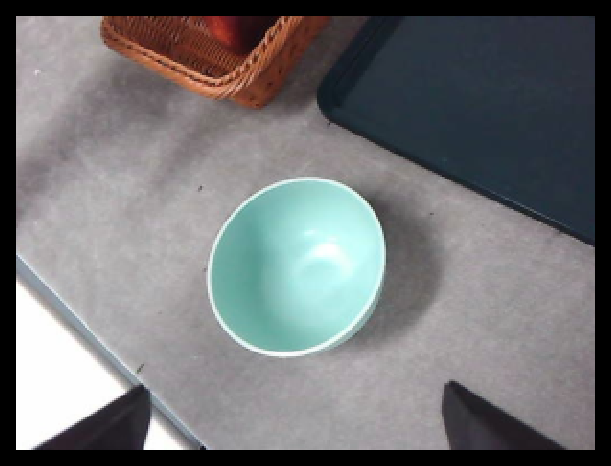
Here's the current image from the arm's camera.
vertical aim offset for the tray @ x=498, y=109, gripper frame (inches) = 2.2 up
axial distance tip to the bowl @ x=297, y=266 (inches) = 9.5
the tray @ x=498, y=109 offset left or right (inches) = 5.6 to the right
